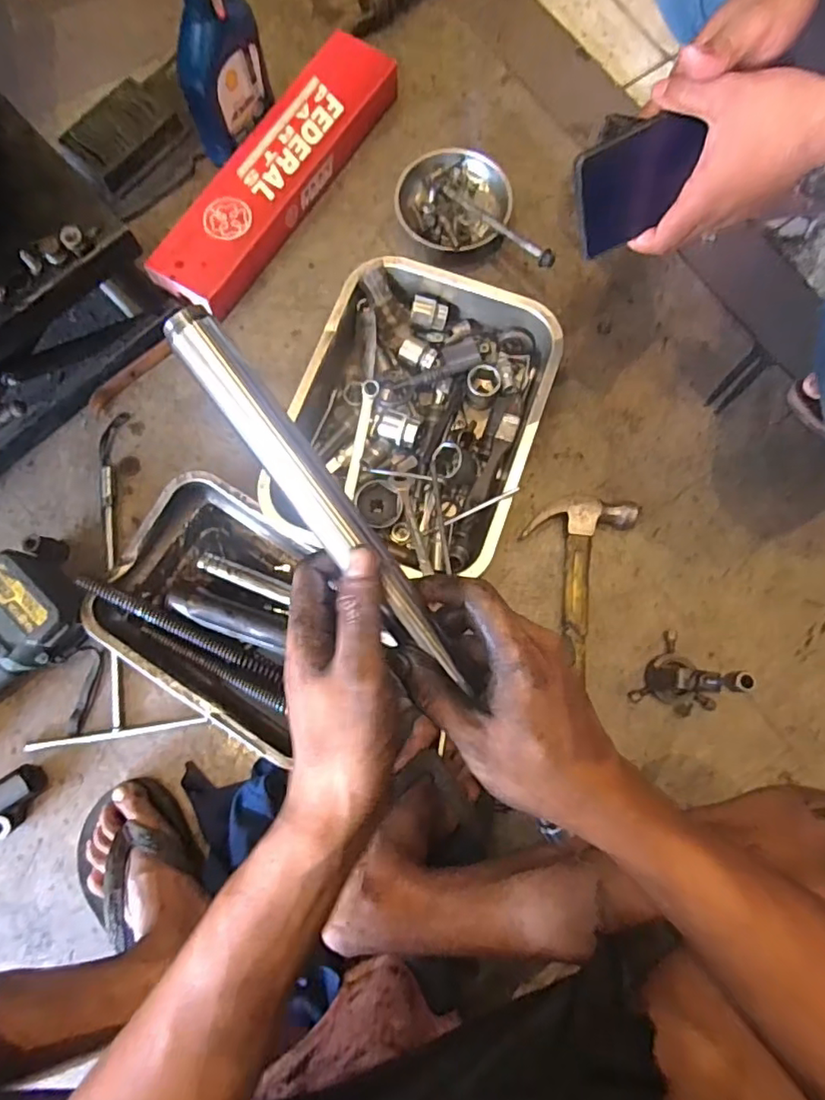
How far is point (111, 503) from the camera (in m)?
0.675
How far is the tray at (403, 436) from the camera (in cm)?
67.8
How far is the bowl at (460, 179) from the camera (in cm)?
75.7
